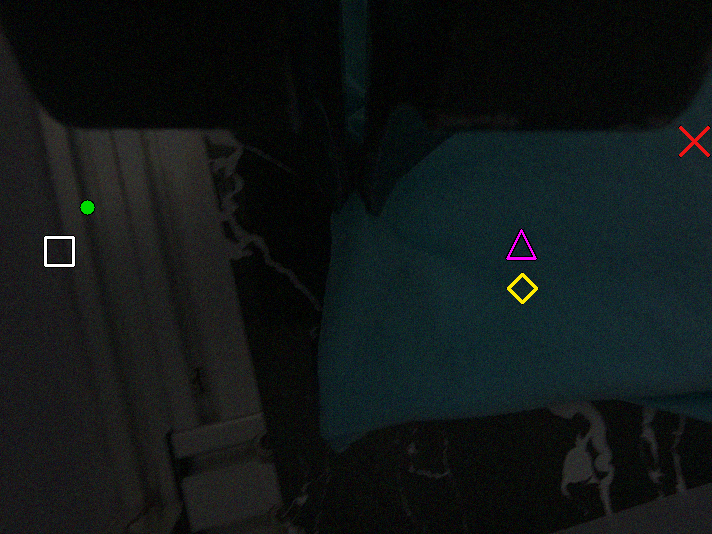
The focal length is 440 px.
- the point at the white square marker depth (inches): 5.9
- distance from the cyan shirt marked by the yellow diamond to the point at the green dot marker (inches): 6.2
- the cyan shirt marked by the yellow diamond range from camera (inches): 6.2
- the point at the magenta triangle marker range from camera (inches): 6.2
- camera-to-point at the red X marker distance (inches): 6.4
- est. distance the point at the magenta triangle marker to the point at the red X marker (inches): 3.1
